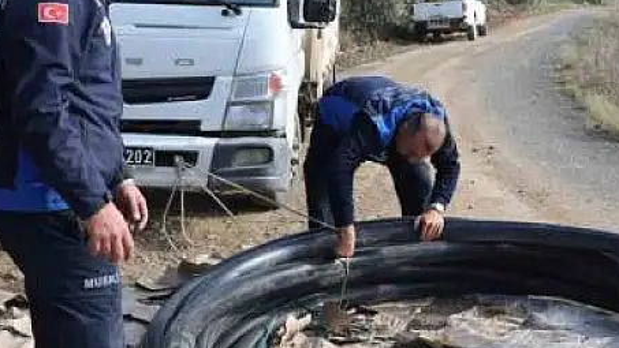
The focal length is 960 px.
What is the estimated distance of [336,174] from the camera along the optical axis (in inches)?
170

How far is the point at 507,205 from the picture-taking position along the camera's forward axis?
7626mm

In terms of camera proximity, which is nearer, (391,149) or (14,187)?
(14,187)

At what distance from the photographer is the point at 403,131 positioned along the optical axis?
4.37m

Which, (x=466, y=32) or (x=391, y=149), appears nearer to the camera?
(x=391, y=149)

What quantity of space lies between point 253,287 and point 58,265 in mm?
1524

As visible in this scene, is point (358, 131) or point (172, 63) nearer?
point (358, 131)

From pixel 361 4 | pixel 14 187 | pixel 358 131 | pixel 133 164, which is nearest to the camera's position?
pixel 14 187

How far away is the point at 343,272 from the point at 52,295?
1.92 m

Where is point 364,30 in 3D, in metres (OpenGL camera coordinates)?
(1.42, 3.70, -24.59)

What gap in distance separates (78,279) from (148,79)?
3.06m

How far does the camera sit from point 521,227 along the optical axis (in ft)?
15.3

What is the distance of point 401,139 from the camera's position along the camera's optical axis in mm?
4411

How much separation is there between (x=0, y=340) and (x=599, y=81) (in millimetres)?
13320

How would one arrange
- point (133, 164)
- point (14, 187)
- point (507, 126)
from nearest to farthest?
point (14, 187) → point (133, 164) → point (507, 126)

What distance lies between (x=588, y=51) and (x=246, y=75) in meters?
17.1

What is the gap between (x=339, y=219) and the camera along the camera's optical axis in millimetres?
4375

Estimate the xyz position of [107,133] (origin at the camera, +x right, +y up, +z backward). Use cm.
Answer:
(-58, 12, -288)

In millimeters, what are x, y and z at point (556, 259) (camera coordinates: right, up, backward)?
(1248, -438, -4730)

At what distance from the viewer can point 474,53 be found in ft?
71.1

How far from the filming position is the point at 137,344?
4.46 meters

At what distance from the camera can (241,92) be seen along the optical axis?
5.83 meters

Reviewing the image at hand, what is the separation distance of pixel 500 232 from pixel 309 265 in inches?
37.8
